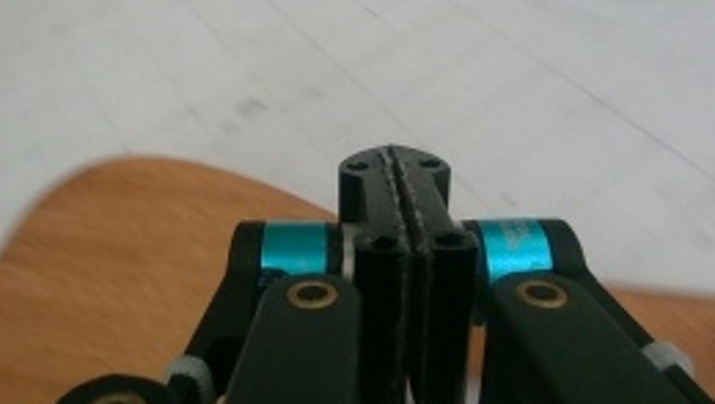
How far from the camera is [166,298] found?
14.5 centimetres

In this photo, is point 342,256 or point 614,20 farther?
point 614,20

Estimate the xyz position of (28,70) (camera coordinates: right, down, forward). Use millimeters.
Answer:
(-121, -49, 212)

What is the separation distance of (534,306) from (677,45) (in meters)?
0.150

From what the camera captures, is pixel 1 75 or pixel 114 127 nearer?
pixel 114 127

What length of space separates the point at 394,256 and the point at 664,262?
0.096m

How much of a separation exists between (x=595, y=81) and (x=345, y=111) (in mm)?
73

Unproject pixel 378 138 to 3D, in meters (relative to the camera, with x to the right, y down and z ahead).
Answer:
(0.006, -0.018, 0.173)

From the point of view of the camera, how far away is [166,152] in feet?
0.587

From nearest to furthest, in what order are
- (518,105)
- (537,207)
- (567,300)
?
(567,300) → (537,207) → (518,105)

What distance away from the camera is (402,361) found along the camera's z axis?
0.250 ft

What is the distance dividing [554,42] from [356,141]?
2.78 inches

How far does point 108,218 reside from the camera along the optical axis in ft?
0.517

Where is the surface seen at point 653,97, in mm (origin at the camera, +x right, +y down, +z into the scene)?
(82, -29, 169)

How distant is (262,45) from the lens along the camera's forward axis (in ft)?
0.668

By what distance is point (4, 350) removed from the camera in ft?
0.468

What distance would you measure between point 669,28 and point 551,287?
15.2 cm

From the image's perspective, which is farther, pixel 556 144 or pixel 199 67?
pixel 199 67

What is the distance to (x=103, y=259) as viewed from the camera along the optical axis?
15.1 centimetres

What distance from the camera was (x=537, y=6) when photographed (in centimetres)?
19.7

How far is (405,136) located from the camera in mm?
172

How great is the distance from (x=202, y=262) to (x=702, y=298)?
4.55 inches

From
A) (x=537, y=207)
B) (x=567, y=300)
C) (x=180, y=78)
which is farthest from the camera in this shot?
(x=180, y=78)
